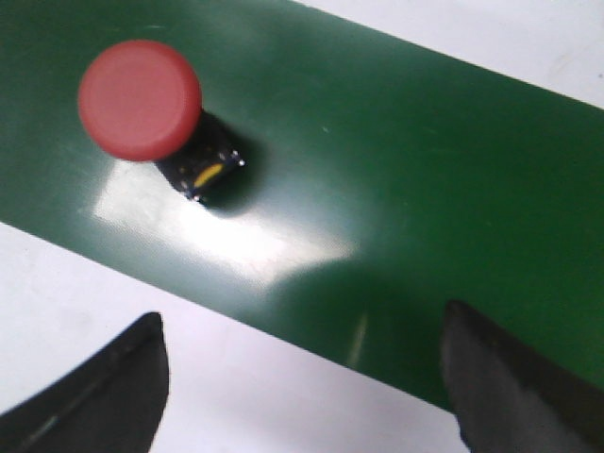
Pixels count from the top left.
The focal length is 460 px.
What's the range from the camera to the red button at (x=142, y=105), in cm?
It's 14 cm away.
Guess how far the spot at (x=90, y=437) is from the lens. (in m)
Around 0.08 m.
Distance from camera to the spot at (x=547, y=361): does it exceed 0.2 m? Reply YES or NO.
NO.
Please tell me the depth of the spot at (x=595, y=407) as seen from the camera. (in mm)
Roughly 70 mm from the viewpoint.
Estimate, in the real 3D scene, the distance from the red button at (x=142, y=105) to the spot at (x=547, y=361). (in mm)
Just about 120 mm.
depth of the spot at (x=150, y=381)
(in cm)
10 cm.
